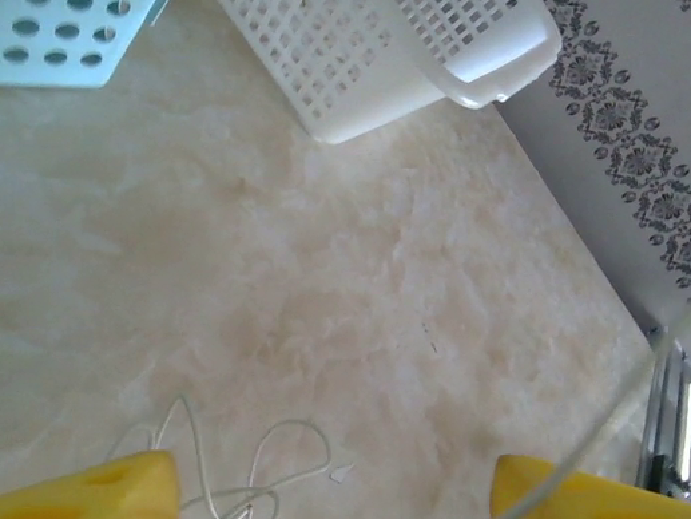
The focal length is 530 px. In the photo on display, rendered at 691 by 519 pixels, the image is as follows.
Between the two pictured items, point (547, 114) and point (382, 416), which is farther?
point (547, 114)

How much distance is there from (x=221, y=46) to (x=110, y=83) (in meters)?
0.088

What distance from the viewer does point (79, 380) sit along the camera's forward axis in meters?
0.186

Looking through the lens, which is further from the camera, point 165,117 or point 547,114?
point 547,114

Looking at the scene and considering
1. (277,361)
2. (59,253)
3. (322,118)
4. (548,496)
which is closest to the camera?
(548,496)

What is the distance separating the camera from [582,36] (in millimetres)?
576

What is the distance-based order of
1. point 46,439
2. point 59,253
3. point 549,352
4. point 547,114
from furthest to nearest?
point 547,114, point 549,352, point 59,253, point 46,439

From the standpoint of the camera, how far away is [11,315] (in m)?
0.181

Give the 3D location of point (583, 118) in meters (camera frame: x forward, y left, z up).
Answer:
(0.605, -0.268, 0.158)

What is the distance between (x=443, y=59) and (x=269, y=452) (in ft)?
1.225

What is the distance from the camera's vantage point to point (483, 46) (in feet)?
1.473

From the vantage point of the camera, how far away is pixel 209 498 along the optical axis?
19.5cm

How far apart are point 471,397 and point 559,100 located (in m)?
0.419

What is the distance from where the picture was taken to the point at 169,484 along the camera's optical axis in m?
0.088

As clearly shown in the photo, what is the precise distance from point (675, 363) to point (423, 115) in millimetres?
433

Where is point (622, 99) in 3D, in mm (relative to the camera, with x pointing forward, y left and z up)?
(579, -297, 171)

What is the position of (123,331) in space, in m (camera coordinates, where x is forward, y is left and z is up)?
(0.205, 0.088, -0.028)

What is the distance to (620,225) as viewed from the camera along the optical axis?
2.053 ft

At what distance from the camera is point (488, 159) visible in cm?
50.4

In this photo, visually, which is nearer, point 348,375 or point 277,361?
point 277,361

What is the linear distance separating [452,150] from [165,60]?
0.855 ft

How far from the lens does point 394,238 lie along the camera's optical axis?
35.1cm

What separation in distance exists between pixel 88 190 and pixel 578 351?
16.05 inches
